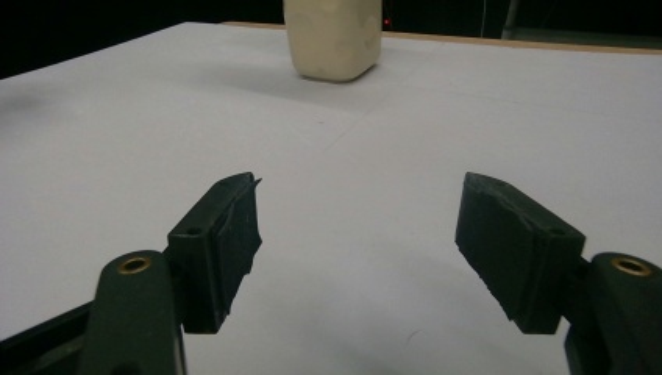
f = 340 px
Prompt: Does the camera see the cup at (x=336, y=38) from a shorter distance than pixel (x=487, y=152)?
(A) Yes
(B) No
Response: (B)

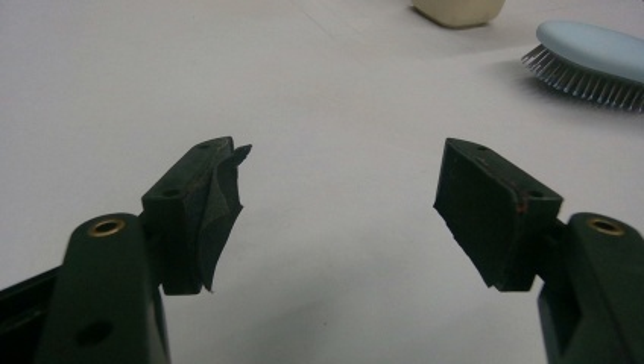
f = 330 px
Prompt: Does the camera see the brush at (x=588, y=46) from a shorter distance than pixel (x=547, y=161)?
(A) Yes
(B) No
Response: (B)

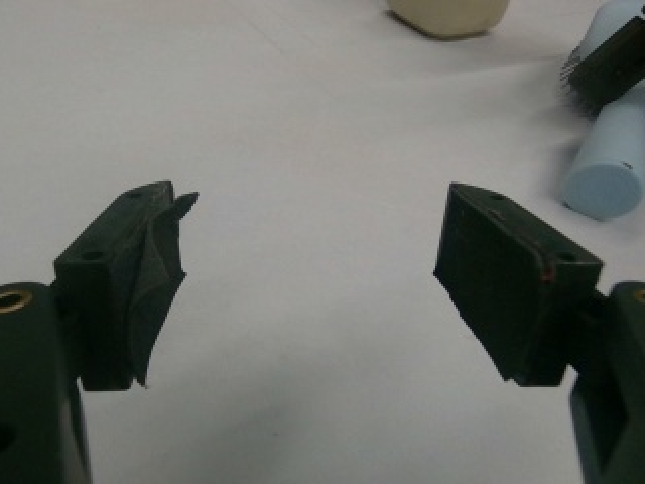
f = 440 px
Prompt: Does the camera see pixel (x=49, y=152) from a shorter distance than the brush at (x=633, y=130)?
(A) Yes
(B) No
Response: (A)

